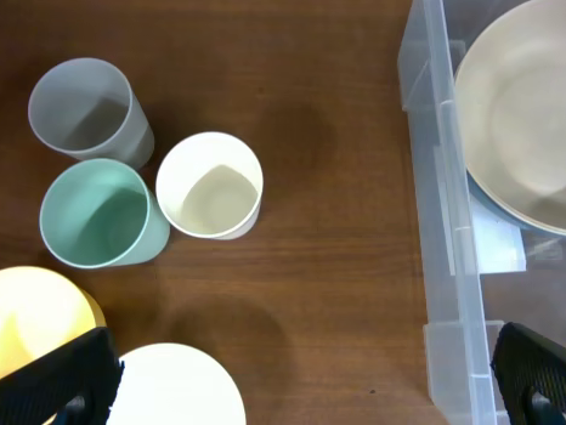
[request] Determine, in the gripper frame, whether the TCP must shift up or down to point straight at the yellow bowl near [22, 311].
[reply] down
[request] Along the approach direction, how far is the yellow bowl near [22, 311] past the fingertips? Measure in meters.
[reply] ~0.186 meters
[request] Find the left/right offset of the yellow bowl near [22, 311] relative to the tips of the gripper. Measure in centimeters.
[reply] 24.3 centimeters to the left
